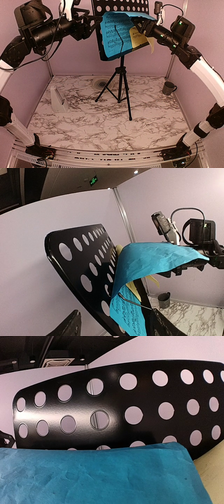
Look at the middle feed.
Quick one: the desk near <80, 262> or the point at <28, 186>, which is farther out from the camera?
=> The point at <28, 186> is the farther one.
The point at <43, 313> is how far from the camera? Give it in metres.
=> I'd say 0.509 m.
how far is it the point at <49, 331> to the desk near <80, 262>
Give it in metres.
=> ~0.660 m
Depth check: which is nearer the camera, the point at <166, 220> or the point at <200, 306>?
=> the point at <166, 220>
